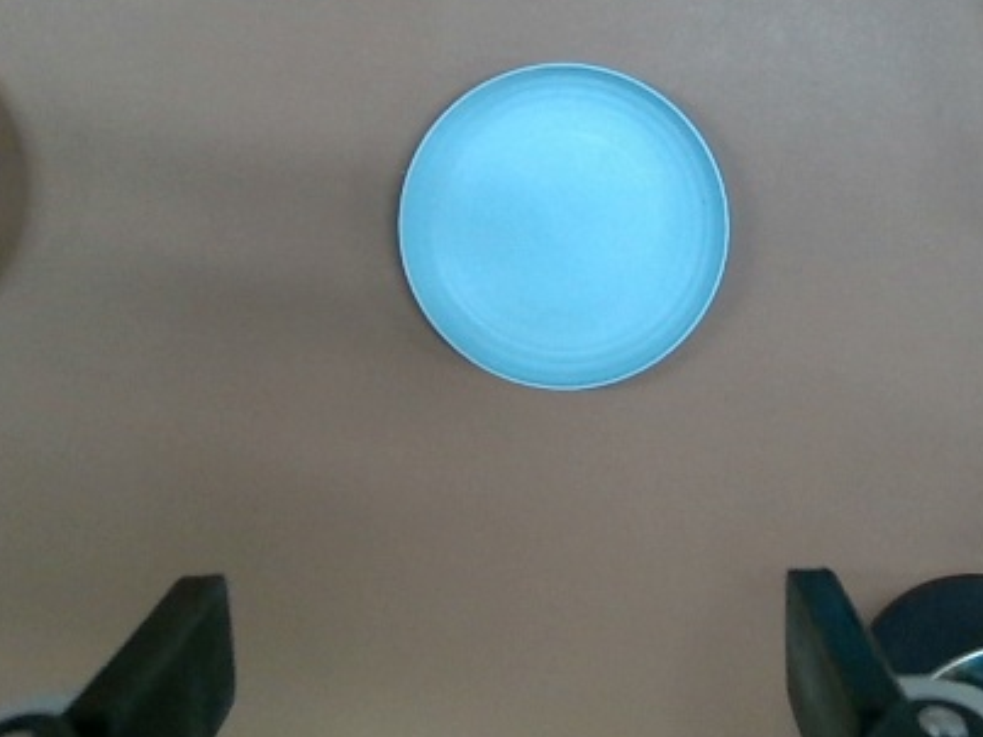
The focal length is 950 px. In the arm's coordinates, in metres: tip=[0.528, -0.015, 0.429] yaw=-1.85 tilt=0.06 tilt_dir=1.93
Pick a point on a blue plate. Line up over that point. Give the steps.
Blue plate: at (564, 223)
Spot straight below the gripper: (584, 230)
Offset right in the picture ≈ -0.012 m
Offset up in the picture ≈ 0.005 m
Picture right, in the arm's axes = (cos(yaw), sin(yaw)) = (cos(-1.85), sin(-1.85)) = (-0.276, -0.961)
Picture up, in the arm's axes = (-sin(yaw), cos(yaw)) = (0.961, -0.276)
Move = offset right * picture right + offset up * picture up = -0.012 * (-0.276, -0.961) + 0.005 * (0.961, -0.276) = (0.008, 0.010) m
Target = tip + move = (0.528, -0.015) + (0.008, 0.010) = (0.536, -0.005) m
Length of the move = sqrt(0.008^2 + 0.010^2) = 0.013 m
Lined up before the move (within 0.02 m)? 0.013 < 0.02, so yes
